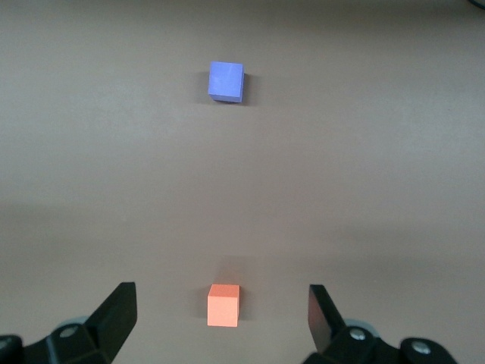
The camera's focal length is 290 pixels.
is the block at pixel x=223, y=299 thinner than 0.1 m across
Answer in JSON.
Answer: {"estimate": true}
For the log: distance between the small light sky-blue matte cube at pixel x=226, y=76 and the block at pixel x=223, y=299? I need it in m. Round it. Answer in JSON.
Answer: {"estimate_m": 0.43}
